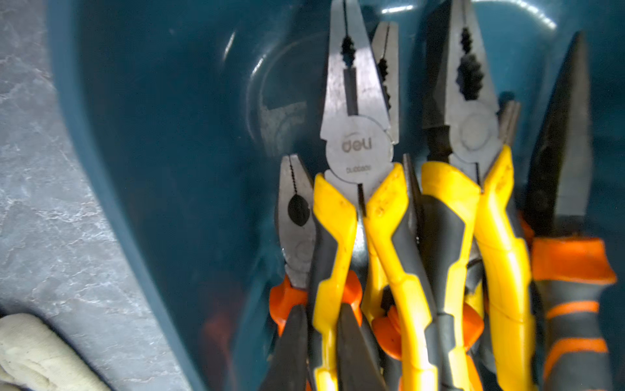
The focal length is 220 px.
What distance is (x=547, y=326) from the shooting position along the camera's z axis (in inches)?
3.43

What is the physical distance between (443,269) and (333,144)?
6.3 centimetres

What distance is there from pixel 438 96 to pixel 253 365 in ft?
0.44

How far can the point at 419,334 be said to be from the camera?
0.257 ft

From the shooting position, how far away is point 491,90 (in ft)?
0.26

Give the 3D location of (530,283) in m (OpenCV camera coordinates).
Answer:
(0.090, 0.036, 0.092)

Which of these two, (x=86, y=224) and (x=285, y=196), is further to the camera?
(x=86, y=224)

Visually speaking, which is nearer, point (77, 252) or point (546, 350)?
point (546, 350)

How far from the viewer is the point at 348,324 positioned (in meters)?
0.08

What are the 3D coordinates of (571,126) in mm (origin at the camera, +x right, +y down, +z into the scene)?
(93, -22, 79)

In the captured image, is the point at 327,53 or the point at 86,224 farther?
the point at 86,224

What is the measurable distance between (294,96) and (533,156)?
0.344ft

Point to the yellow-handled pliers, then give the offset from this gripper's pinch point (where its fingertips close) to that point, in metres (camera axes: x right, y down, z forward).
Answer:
(358, 158), offset (0.015, -0.061, -0.020)

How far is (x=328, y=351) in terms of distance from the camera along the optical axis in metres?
0.08

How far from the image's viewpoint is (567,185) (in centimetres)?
8.1

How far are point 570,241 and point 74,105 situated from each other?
149 mm

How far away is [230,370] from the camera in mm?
86

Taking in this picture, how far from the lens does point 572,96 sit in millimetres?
78
